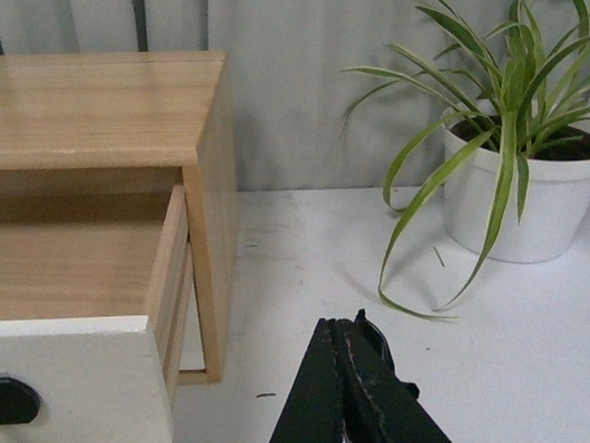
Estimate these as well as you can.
Prompt: Who's farther from the camera here, the spot at (61, 395) or the spot at (442, 417)?
Response: The spot at (442, 417).

Prompt: The spot at (442, 30) or the spot at (516, 331): which one is farther away from the camera?
Response: The spot at (442, 30).

Prompt: what is the distance from camera to the spot at (487, 192) minus the distance to the spot at (392, 379)
(Unit: cm)
Response: 44.9 centimetres.

Prompt: Can you tell if the spot at (509, 167) is more than 70 centimetres away from the camera? Yes or no?
Response: No.

Prompt: Distance between the spot at (442, 30) and the spot at (392, 379) please
(Unit: cm)
Response: 58.0 centimetres.

